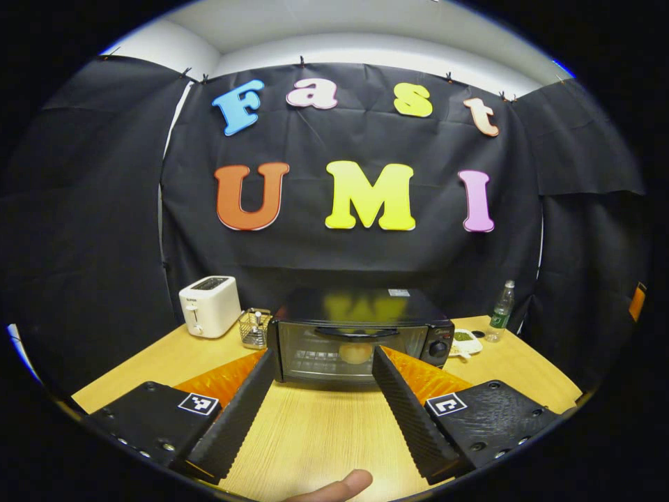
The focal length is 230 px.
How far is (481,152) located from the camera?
705mm

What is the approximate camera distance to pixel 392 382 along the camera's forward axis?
98 millimetres

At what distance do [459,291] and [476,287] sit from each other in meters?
0.085

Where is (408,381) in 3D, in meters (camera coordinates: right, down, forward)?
(0.039, 0.076, 0.092)

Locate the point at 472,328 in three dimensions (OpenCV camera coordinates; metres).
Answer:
(0.431, 0.270, 0.558)

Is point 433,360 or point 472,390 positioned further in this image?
point 433,360

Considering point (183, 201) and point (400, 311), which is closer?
point (400, 311)

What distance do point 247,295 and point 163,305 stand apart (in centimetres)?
40.6

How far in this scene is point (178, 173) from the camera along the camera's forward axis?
67.3cm

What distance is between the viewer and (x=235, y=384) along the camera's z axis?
0.084m

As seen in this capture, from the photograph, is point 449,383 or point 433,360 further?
point 433,360

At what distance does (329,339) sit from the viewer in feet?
1.066

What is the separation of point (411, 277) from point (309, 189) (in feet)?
1.610

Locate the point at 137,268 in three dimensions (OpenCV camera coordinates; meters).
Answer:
(-0.736, 0.070, 0.586)

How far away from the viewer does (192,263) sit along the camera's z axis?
2.457 feet

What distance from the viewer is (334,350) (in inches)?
12.98

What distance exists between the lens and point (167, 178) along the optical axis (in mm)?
663

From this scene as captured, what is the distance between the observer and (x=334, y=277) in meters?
0.743

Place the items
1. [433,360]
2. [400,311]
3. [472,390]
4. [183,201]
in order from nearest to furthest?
[472,390] < [433,360] < [400,311] < [183,201]

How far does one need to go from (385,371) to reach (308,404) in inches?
11.87

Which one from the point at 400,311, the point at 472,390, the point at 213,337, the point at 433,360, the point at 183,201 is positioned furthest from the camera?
the point at 183,201

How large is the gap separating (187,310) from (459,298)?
0.904 meters

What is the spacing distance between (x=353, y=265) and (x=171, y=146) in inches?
36.74
